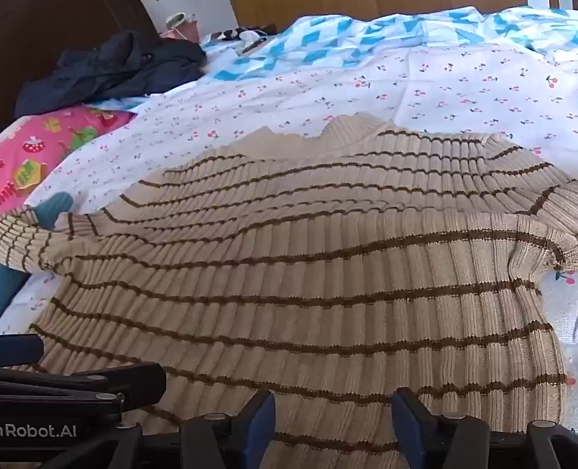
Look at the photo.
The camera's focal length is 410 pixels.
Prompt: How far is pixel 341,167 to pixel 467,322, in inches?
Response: 7.0 inches

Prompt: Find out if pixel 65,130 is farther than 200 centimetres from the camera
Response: nope

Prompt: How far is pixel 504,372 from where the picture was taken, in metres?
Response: 0.150 metres

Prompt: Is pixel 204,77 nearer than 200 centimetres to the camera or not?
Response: yep

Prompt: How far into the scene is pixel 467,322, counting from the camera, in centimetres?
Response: 17.5 centimetres

